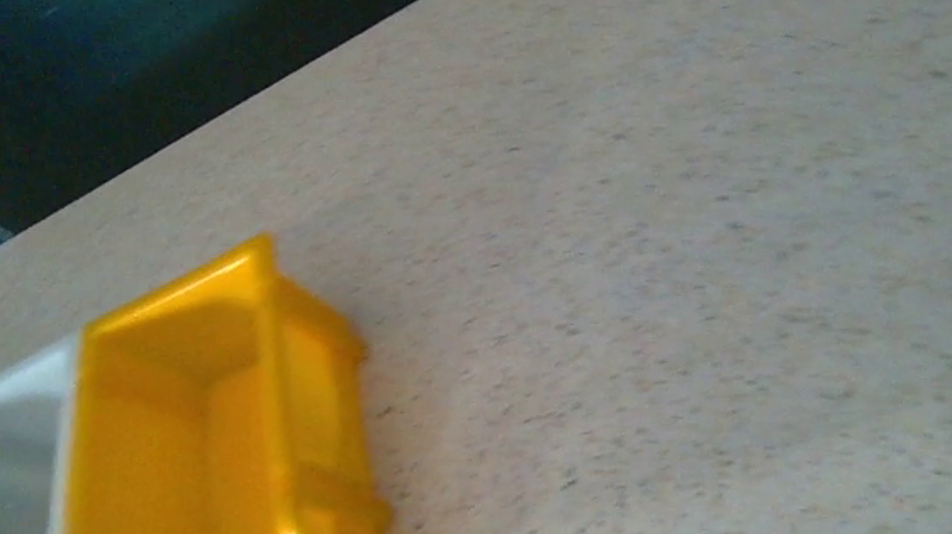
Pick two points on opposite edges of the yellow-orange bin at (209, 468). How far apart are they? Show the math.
Actual span: about 13.6 cm
Edges: (63, 511), (362, 428)
Apparent span = sqrt((362 - 63)^2 + (511 - 428)^2) = 310 px
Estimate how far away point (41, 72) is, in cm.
44.9
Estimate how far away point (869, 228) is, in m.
0.267
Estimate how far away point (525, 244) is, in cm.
33.6
